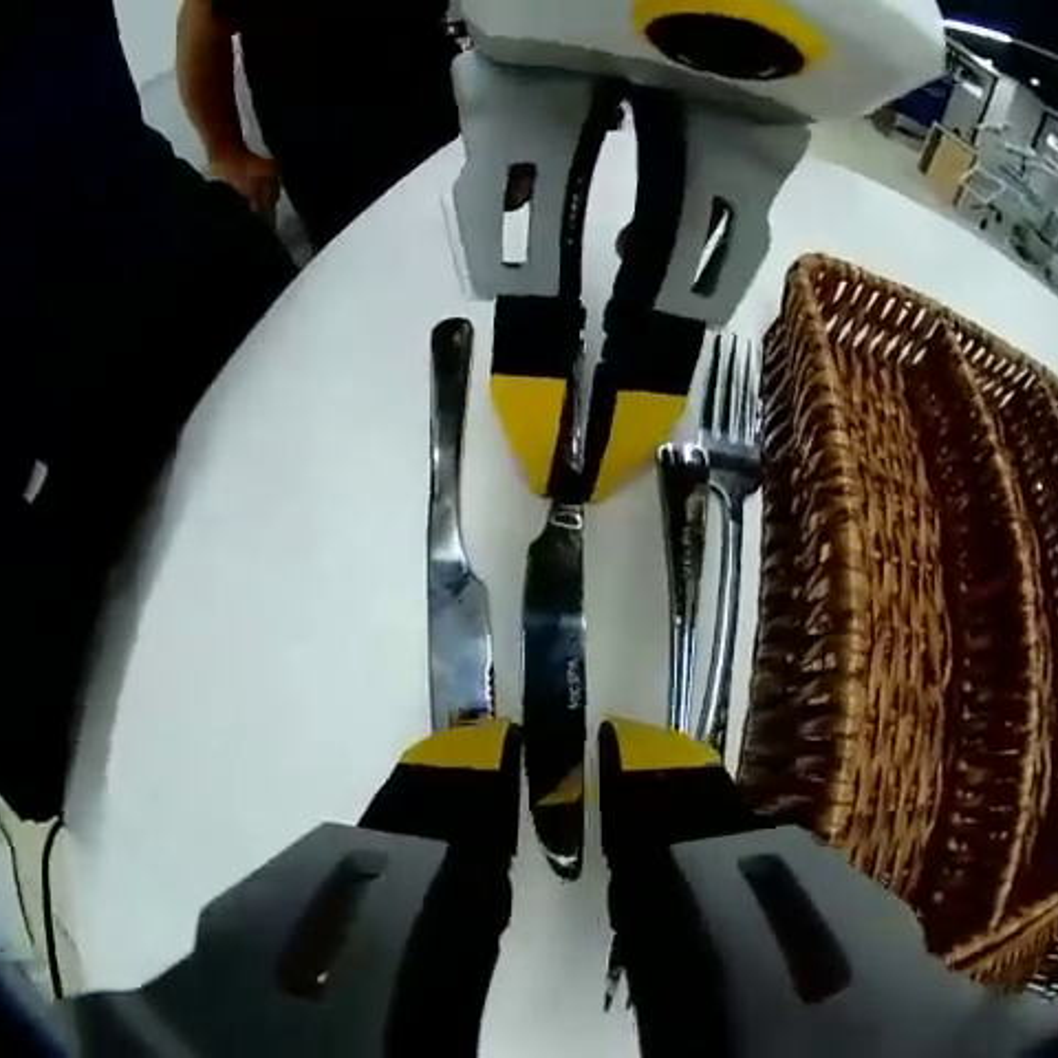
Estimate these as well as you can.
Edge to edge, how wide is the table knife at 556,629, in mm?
18
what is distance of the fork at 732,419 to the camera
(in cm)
17
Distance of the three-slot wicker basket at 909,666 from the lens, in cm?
12
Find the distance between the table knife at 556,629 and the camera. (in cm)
13
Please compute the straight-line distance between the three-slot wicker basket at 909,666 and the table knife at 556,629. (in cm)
12
